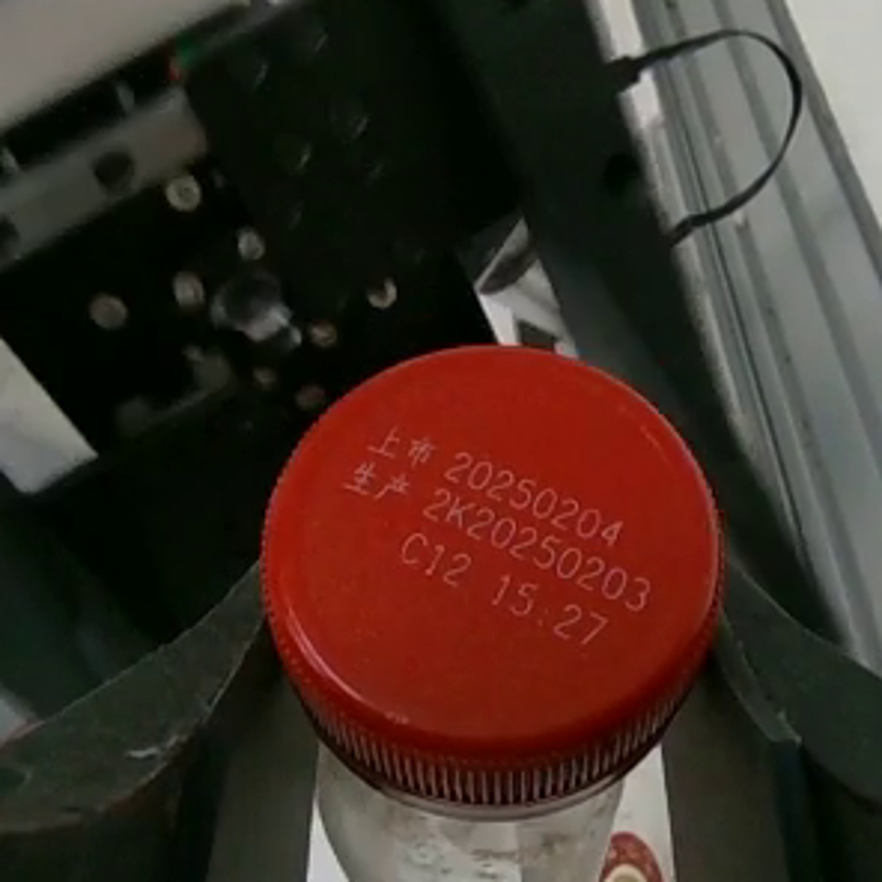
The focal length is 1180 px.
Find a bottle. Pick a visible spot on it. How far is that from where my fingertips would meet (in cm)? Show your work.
Where the fingertips would meet: pixel (490, 559), depth ≈ 14.9 cm
Bottle: pixel (487, 552), depth ≈ 10.1 cm
Ahead = object depth − fingertip depth = 10.1 − 14.9 = -4.8 cm
Right of the fingertips ≈ 0.0 cm
Down from the fingertips ≈ -0.8 cm
Total distance = √(ahead² + right² + down²) = √((-4.8)² + 0.0² + (-0.8)²) = 4.9 cm
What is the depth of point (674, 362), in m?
0.190
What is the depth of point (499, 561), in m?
0.100
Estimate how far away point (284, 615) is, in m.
0.098
